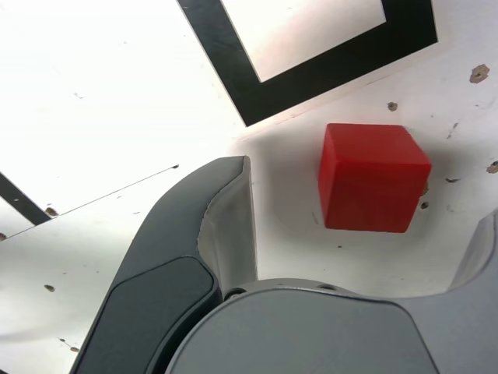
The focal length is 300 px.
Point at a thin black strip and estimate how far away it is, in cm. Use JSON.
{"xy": [19, 201], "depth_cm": 22.1}
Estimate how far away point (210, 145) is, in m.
0.18
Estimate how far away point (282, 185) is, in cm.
18.8
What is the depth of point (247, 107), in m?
0.16
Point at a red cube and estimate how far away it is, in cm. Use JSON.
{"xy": [372, 187], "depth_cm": 13.3}
